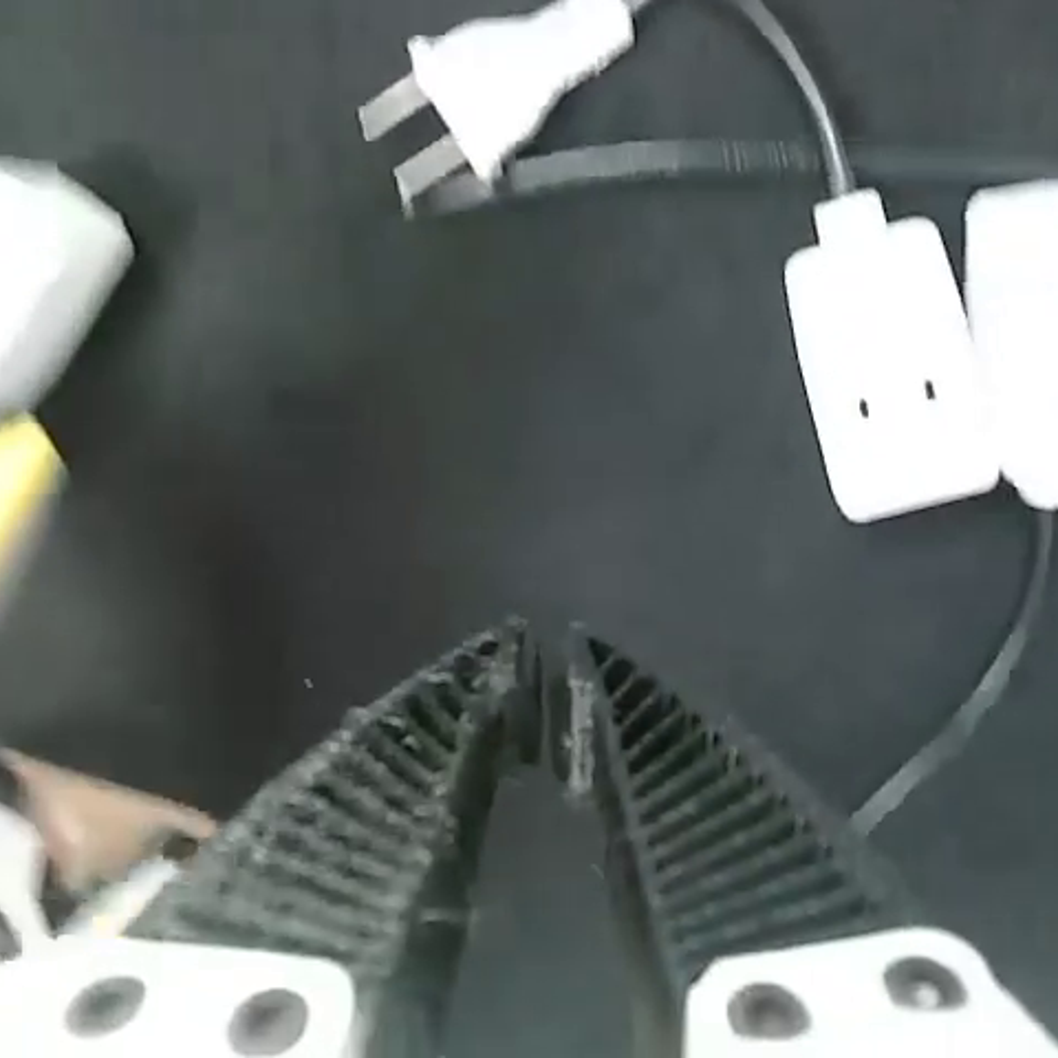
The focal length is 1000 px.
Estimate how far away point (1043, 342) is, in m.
0.172
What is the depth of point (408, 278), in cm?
20.6
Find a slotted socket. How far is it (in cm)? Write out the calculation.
Position in the image: (887, 386)
Endpoints: (843, 196), (926, 507)
Size in the image = sqrt((926 - 843)**2 + (507 - 196)**2) = 322 px
Physical size ~ 5.9 cm
Depth = focal length * physical size / size in the image = 1000 * 5.9 / 322 = 18.3 cm
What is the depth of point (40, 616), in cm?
23.9
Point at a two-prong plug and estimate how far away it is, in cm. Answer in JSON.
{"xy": [501, 78], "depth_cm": 18.2}
